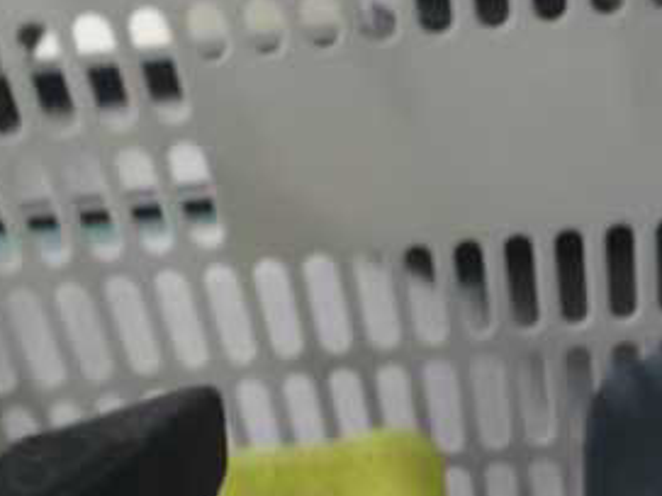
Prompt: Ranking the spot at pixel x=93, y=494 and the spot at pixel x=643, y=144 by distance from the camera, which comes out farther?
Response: the spot at pixel x=643, y=144

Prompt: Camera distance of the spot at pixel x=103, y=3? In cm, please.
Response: 42.6 centimeters

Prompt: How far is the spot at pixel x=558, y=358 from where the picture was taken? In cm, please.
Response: 46.6 centimeters

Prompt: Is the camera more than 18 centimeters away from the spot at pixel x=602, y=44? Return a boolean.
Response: true

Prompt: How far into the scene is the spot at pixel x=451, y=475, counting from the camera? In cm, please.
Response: 49.0 centimeters

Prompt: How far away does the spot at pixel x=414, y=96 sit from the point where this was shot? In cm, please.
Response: 43.5 centimeters

